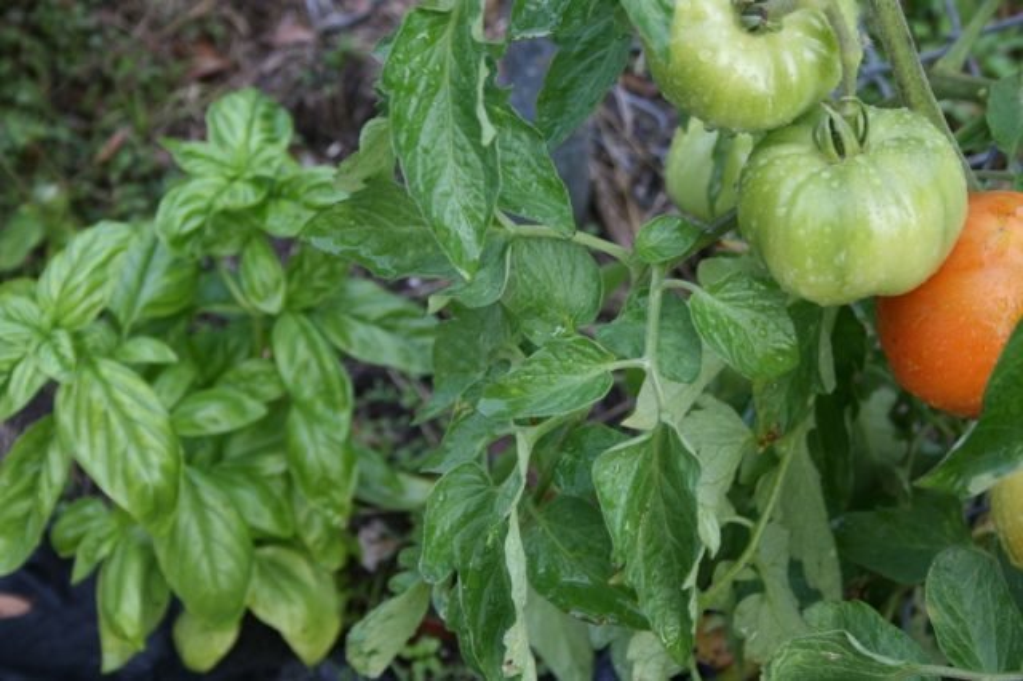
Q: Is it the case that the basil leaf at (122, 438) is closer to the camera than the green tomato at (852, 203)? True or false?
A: false
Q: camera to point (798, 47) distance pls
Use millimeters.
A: 572 millimeters
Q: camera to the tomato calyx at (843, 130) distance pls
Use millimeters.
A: 578 millimeters
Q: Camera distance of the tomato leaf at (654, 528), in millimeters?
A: 607 millimeters
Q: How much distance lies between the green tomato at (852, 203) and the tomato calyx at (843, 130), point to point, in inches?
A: 0.9 inches
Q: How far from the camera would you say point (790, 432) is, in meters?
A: 0.726 meters
